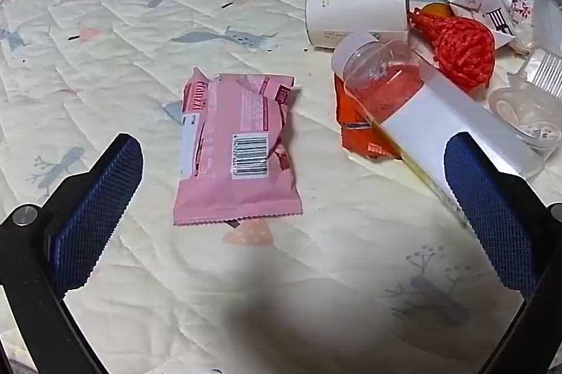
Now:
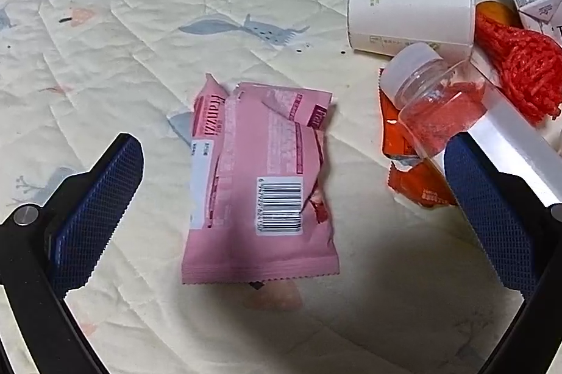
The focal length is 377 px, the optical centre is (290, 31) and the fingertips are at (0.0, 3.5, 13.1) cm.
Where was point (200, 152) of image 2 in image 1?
[189, 122]
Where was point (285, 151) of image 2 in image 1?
[254, 115]
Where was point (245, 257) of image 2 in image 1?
[224, 200]
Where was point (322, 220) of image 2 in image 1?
[285, 168]
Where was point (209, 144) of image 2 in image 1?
[196, 116]
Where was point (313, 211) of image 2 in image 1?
[277, 160]
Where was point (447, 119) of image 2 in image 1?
[391, 93]
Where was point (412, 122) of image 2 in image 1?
[362, 96]
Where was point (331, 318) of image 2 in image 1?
[297, 252]
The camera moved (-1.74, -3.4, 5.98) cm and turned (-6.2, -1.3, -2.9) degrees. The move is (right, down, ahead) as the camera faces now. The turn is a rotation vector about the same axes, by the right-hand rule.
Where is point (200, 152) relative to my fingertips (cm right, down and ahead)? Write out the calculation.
Same point in image 1: (189, 122)
Lens distortion: small
Without the rotation = (189, 122) rotated by (6.2, 1.3, 2.9) degrees = (197, 75)
Shift in y = 75 - 152 = -77 px
Pixels from centre = 75 - 31 = 44 px
Depth = (focal length × move down - pixels from centre × move ahead) / shift = (377 × (-3.4) - 44 × 5.98) / (-77) = (-1281.8 - 263.12) / (-77) = -1544.92 / (-77) = 20.1 cm
Right of the camera ≈ -5.0 cm
Down from the camera ≈ 6.8 cm
From the fingertips = (right, down, depth) - fingertips = (-5.0, 6.8, 20.1) - (0.0, 3.5, 13.1) = (-5.0, 3.3, 7.0) cm
Would the fingertips close on that exact spot? no
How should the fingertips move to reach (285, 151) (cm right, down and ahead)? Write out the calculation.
Same point in image 1: (254, 115)
Lens distortion: small
Without the rotation = (254, 115) rotated by (6.2, 1.3, 2.9) degrees = (260, 71)
Shift in y = 71 - 151 = -80 px
Pixels from centre = 71 - 31 = 40 px
Depth = (focal length × move down - pixels from centre × move ahead) / shift = (377 × (-3.4) - 40 × 5.98) / (-80) = (-1281.8 - 239.2) / (-80) = -1521 / (-80) = 19.0 cm
Right of the camera ≈ -0.2 cm
Down from the camera ≈ 6.3 cm
From the fingertips = (right, down, depth) - fingertips = (-0.2, 6.3, 19.0) - (0.0, 3.5, 13.1) = (-0.2, 2.8, 5.9) cm
Would the fingertips close on that exact spot? no
